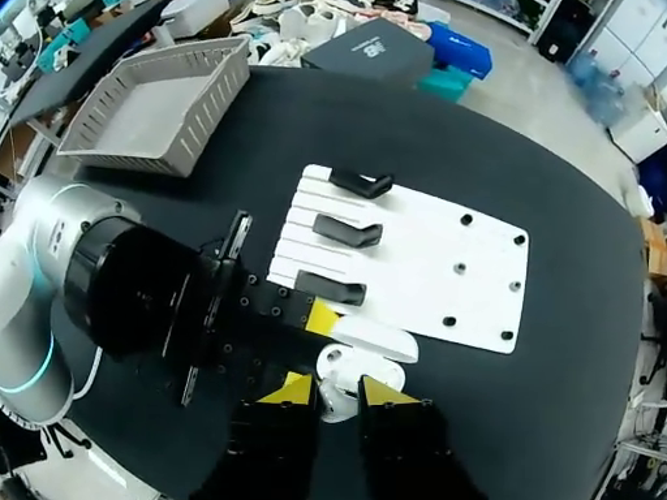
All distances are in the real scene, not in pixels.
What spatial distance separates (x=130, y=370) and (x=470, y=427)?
1.454ft

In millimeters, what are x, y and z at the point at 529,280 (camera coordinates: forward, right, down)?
(288, 253, 34)

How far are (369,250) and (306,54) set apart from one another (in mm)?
573

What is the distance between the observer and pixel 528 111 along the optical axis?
1333mm

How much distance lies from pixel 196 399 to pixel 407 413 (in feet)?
0.950

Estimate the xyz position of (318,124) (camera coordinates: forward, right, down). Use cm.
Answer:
(35.1, -2.1, -17.4)

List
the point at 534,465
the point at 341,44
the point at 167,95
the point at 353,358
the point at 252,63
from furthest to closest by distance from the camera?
the point at 252,63, the point at 341,44, the point at 167,95, the point at 534,465, the point at 353,358

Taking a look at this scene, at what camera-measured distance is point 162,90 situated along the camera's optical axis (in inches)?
15.64

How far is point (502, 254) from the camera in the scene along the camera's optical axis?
11.37 inches

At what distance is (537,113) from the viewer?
4.372 feet

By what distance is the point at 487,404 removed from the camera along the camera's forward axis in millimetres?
252

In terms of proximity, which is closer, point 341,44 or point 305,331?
point 305,331

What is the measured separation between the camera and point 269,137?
348mm

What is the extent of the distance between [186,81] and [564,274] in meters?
0.711

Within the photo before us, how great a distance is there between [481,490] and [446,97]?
4.286 ft

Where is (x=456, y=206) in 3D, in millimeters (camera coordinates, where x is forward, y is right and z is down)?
(304, 147, -55)

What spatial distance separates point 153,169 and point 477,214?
0.441 m

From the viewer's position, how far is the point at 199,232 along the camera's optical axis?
0.314 metres

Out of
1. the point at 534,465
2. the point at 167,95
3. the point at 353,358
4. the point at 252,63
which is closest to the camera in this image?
the point at 353,358

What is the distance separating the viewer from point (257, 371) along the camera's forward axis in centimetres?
14.2

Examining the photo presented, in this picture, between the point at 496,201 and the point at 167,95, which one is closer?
the point at 496,201

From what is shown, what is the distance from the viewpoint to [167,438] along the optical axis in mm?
246
